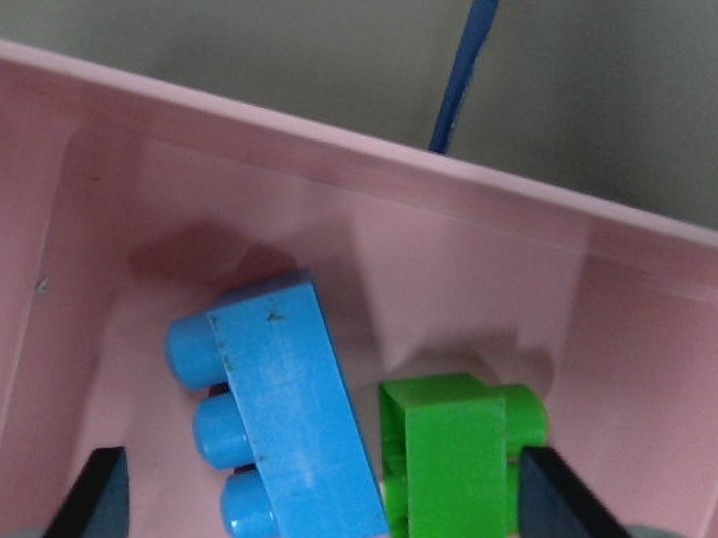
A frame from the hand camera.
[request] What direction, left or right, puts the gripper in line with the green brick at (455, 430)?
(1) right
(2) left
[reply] (1)
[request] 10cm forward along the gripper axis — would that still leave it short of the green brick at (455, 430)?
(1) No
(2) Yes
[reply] (1)
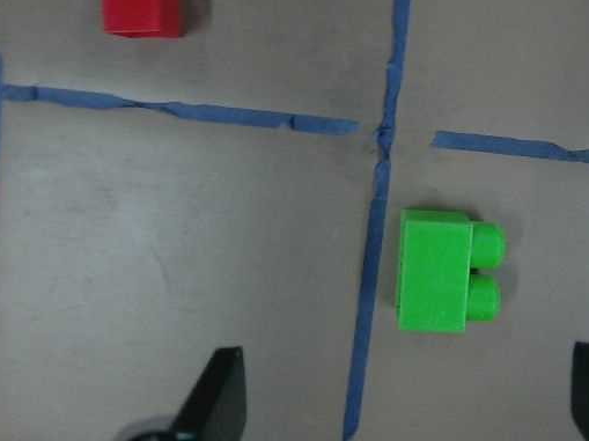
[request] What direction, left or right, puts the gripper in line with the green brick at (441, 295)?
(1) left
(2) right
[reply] (2)
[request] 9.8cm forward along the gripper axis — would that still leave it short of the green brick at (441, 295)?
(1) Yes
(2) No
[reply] (1)
